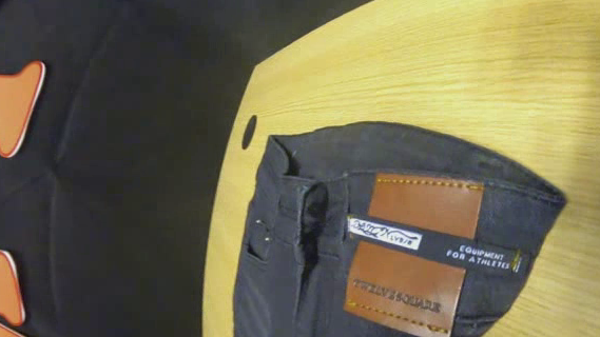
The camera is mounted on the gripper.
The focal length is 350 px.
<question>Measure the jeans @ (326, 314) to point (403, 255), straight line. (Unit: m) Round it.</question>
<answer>roughly 0.08 meters</answer>
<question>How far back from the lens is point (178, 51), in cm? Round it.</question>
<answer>Roughly 53 centimeters.</answer>
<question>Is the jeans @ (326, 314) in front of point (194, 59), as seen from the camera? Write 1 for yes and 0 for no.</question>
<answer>1</answer>
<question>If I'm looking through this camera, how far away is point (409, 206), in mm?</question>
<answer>Its depth is about 140 millimeters.</answer>
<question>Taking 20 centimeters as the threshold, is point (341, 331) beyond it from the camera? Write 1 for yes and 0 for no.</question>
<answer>0</answer>
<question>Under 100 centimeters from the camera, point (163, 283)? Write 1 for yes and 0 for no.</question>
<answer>1</answer>
